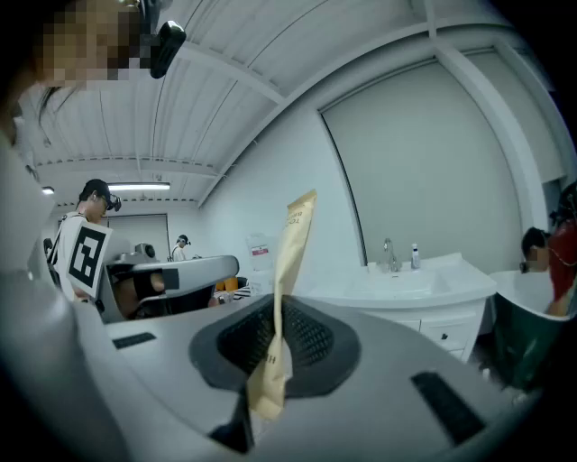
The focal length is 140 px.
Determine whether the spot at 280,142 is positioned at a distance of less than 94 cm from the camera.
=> no
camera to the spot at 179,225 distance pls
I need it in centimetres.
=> about 321.1 cm
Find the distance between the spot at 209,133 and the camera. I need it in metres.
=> about 1.554 m
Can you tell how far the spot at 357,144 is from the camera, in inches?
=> about 43.3 in
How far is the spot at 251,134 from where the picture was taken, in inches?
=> about 63.0 in
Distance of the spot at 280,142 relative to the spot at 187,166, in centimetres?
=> about 175.8 cm
